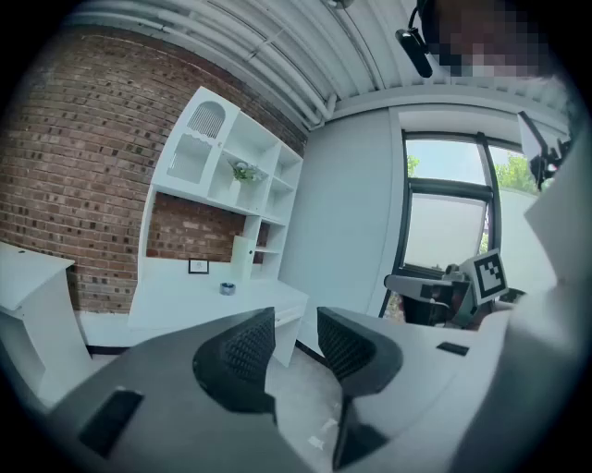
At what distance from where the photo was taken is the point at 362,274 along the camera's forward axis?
3.547 ft

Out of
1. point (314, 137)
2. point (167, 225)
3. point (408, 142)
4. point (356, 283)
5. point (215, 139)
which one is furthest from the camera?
point (314, 137)

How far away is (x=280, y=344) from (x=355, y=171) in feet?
5.820

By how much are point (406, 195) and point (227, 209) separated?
5.500ft

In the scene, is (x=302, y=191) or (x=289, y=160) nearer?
(x=289, y=160)

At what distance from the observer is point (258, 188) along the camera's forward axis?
1.086 metres

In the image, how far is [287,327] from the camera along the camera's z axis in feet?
3.407

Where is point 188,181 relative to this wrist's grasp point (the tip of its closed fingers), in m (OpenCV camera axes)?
(-0.584, -0.353, 0.502)

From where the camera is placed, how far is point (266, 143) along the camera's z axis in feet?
3.527

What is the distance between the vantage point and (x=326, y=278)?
1.287 m

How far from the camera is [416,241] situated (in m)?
1.089

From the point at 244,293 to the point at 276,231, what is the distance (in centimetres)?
65.9

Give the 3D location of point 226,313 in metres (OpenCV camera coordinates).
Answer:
(-0.316, 0.348, 0.551)

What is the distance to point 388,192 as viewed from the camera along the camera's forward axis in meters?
1.037

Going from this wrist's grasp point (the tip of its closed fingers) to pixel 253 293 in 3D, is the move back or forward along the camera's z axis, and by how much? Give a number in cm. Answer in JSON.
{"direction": "forward", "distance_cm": 73.8}

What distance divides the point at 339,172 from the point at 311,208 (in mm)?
499

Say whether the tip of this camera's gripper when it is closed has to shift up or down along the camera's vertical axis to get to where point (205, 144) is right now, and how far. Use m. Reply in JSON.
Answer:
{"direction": "up", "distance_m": 0.590}

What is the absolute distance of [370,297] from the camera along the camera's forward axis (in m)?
1.003

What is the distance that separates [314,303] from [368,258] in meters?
0.692

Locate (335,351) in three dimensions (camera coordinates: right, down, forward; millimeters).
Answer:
(28, 81, 80)

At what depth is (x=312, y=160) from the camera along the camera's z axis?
1.647 m

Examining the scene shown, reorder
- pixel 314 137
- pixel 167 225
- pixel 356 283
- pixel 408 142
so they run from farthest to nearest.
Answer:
pixel 314 137 → pixel 408 142 → pixel 356 283 → pixel 167 225

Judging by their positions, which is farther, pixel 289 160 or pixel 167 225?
pixel 289 160

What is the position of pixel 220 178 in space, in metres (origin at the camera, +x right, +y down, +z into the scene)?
(-0.585, -0.457, 0.966)

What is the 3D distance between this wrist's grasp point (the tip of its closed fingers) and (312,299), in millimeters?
1371

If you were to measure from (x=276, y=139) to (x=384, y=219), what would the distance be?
111.3cm

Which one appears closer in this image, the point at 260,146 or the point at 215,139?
the point at 215,139
